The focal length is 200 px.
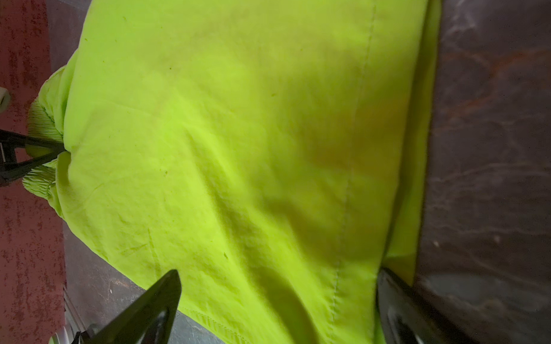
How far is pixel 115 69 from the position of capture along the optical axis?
0.206m

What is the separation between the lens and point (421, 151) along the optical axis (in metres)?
0.084

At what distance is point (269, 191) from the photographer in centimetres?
11.5

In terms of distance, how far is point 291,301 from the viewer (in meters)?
0.116

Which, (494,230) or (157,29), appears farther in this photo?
(157,29)

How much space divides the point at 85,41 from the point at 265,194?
0.303 meters

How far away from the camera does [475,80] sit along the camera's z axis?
0.074m

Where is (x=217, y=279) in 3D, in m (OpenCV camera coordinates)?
(-0.043, 0.074, 0.149)

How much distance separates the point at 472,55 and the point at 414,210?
5.9 cm

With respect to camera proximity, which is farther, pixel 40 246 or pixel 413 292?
pixel 40 246

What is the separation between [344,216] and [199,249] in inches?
4.54

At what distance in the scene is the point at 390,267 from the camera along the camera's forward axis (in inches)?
3.60

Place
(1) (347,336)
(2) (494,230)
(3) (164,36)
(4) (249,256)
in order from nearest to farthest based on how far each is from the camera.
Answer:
1. (2) (494,230)
2. (1) (347,336)
3. (4) (249,256)
4. (3) (164,36)

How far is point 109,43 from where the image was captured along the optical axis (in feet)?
0.692

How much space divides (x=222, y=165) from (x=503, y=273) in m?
0.136

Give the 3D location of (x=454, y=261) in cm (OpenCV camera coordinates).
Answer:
(7.2, 3.4, 8.2)

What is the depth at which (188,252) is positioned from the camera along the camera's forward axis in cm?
16.3

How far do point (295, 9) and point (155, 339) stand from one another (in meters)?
0.151

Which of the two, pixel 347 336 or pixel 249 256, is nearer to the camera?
pixel 347 336

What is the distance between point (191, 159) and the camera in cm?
14.5

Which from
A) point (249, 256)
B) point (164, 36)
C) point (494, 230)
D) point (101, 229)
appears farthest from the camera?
point (101, 229)

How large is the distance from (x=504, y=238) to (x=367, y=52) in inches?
3.34

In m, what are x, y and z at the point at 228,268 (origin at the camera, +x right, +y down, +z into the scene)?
(-0.033, 0.062, 0.140)
